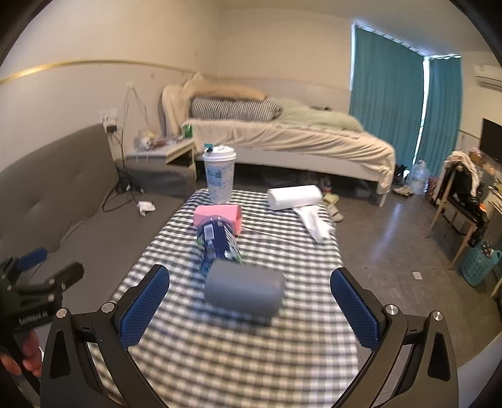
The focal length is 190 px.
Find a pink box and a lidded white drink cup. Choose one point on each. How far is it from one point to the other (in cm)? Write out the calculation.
Pink box: pixel (219, 212), depth ≈ 38.7 cm
Lidded white drink cup: pixel (219, 176), depth ≈ 47.7 cm
Offset across the image ≈ 9.1 cm
Depth offset = 47.7 - 38.7 = 9.0 cm
Straight-line distance = √(offset across the image² + depth offset²) = √(9.1² + 9.0²) = 12.8 cm
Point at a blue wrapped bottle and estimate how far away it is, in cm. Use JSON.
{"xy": [218, 245], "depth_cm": 29.4}
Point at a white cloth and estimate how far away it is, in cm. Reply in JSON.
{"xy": [315, 224], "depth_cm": 41.8}
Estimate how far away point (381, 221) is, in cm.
138.2
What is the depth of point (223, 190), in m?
0.506
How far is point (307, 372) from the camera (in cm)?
17.6
